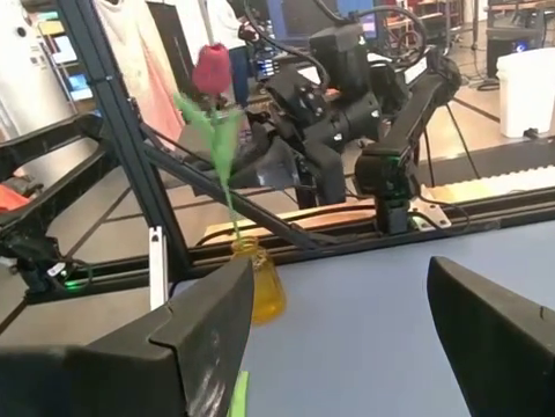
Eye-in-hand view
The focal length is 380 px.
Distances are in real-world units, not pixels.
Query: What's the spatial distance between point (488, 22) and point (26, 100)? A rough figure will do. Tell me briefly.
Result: Roughly 5.04 m.
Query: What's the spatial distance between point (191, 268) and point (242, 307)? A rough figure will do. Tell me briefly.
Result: Roughly 0.56 m.
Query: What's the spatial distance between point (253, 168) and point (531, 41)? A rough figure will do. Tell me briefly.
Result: Roughly 4.74 m.
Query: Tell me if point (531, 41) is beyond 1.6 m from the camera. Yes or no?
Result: Yes
